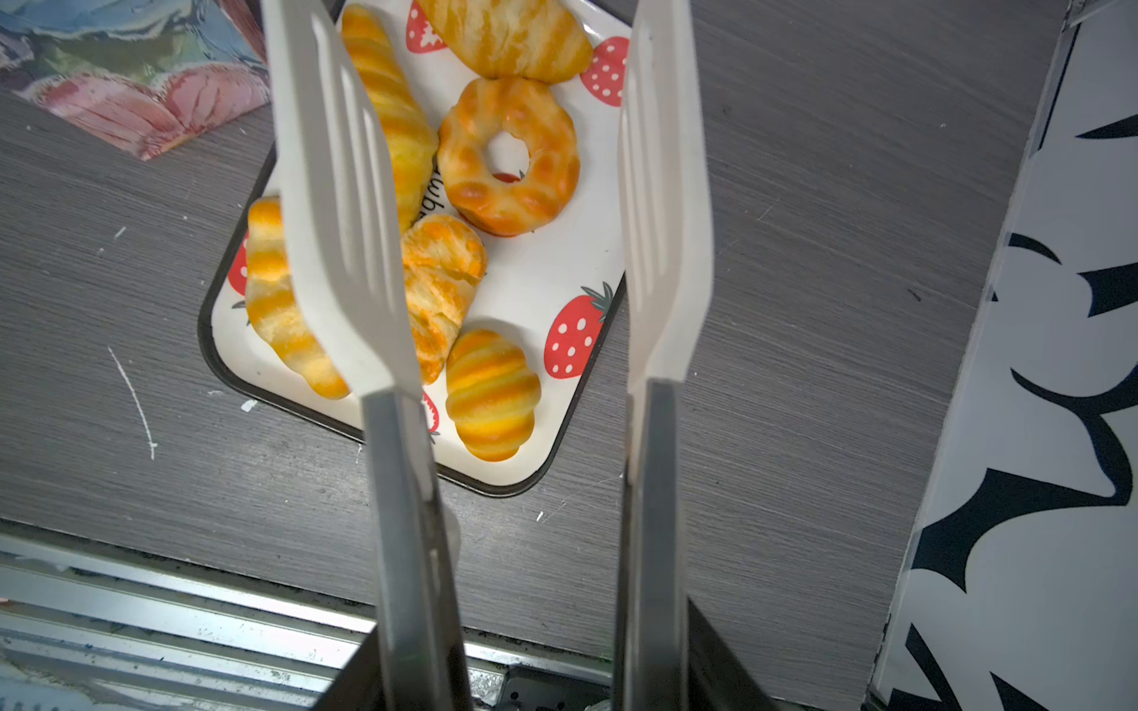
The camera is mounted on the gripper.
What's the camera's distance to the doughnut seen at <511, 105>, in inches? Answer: 11.3 in
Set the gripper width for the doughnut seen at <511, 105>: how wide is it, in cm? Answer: 10.2 cm
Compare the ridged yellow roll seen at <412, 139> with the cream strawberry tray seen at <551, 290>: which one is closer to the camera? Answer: The ridged yellow roll
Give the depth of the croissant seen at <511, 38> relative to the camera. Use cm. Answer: 27.2 cm
